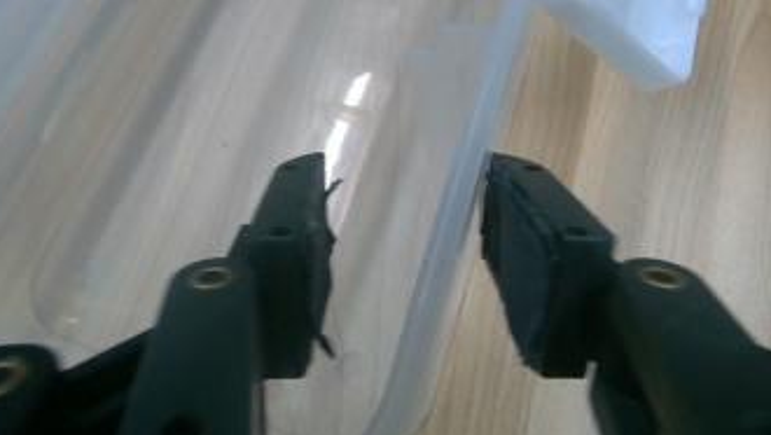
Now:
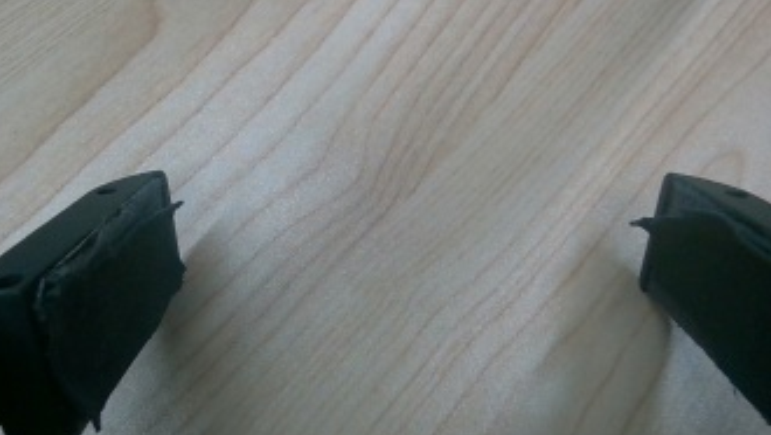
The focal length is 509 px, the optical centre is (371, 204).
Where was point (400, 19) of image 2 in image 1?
out of view
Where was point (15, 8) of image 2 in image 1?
out of view
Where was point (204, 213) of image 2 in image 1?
out of view
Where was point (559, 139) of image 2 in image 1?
out of view
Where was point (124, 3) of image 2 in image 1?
out of view
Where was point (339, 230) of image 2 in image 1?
out of view
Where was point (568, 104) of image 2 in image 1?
out of view
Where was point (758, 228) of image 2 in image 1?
on the gripper
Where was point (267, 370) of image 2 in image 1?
out of view
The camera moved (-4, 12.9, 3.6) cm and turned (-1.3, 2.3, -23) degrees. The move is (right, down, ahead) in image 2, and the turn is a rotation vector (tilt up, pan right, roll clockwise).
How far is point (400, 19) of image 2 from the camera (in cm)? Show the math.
In image 1: out of view, so can't triangulate
Depth by eye ≈ 12.3 cm
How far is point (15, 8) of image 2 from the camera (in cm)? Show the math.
In image 1: out of view, so can't triangulate
Depth by eye ≈ 12.4 cm
